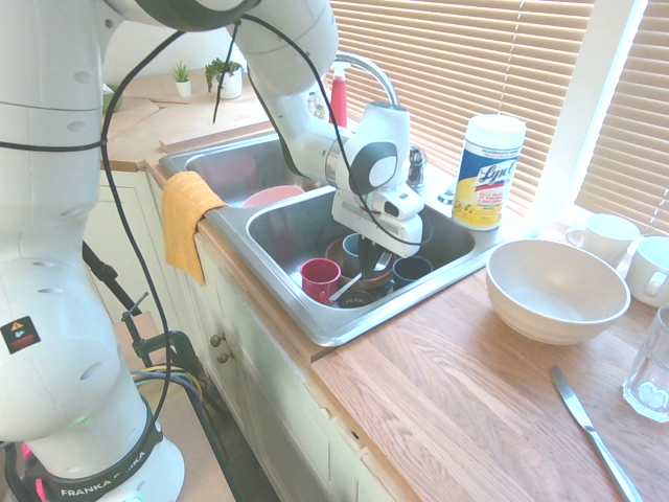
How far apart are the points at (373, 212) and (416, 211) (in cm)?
7.9
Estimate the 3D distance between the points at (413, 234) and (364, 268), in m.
0.161
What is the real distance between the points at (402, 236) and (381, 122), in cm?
20.0
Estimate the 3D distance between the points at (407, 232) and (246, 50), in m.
0.396
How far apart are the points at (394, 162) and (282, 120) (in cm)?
18.2
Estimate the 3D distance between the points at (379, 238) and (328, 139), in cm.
22.6
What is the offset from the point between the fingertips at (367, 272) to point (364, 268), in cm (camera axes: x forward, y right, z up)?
-1.5, -0.8, 0.9
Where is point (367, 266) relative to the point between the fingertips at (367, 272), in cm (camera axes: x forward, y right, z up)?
-2.5, -0.2, 1.4
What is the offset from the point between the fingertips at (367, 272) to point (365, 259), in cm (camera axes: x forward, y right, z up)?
-2.7, -0.6, 2.7
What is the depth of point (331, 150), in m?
0.613
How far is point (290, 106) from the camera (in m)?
0.591
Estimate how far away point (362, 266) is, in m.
0.846
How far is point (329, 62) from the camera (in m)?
0.451
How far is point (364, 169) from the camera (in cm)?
60.1
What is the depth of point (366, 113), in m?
0.641
